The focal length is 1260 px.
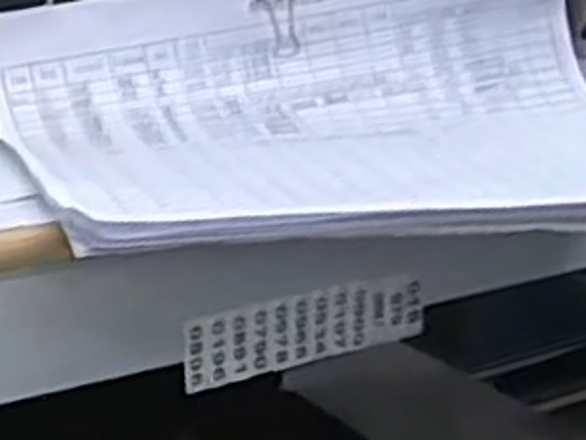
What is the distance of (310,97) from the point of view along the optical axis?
0.601m

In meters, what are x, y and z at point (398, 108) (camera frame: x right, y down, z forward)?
(0.049, -0.053, 0.596)

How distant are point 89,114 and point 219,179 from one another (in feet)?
0.341

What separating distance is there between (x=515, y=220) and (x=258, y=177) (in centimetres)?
10.3

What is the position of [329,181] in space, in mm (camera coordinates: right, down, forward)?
(15, -16, 517)

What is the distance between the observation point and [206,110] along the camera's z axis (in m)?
0.588

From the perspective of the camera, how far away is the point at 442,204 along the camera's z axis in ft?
1.594

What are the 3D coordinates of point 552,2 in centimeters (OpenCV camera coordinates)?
(12.3, -10.4, 60.7)

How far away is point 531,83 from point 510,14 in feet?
0.113

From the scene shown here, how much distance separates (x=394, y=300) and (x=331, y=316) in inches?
1.33

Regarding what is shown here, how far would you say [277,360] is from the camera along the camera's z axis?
20.56 inches

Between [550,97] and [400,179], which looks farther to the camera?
[550,97]

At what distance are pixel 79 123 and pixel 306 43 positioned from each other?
0.117 meters

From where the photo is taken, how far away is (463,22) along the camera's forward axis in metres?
0.608

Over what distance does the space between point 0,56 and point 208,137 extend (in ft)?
0.342

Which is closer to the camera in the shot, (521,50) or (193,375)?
(193,375)

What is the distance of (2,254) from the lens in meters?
0.441

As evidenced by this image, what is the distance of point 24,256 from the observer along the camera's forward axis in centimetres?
44.6

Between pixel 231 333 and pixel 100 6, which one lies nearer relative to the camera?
pixel 231 333

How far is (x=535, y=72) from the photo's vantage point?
0.607m

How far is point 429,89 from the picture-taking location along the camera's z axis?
60.2 cm
